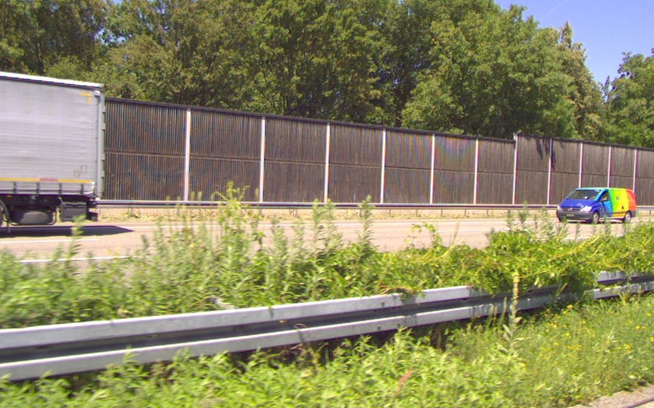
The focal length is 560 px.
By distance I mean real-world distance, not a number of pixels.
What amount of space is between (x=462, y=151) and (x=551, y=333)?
3220 cm

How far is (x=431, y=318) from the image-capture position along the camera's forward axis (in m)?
5.01

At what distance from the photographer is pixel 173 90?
25.5 m

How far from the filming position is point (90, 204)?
1541 cm

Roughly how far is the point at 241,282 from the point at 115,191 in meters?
11.9

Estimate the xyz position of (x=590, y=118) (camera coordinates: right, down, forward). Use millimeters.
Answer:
(28714, -9052, 64485)

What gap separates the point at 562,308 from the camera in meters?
6.05

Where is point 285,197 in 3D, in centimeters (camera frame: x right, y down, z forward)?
(-218, -30, 2837)

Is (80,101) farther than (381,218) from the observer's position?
No

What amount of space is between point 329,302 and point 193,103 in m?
22.1

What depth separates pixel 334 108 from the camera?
32.8 meters

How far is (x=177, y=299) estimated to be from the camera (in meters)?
3.76

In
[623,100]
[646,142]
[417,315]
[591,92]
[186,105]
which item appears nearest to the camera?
[417,315]

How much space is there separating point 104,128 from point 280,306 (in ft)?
40.4

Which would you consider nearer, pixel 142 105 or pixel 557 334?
pixel 557 334

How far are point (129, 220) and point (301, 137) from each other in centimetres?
1194

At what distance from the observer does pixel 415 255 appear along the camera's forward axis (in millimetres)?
5199

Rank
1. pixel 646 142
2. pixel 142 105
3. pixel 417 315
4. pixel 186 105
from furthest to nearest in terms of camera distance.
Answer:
pixel 646 142
pixel 186 105
pixel 142 105
pixel 417 315

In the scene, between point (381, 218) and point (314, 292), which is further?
point (381, 218)

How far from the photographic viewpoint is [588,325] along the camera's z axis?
5.62 m

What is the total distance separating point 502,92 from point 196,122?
24.9 metres

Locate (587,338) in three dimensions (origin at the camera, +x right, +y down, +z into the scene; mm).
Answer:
(2198, 1103, 5062)

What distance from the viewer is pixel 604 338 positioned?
498cm
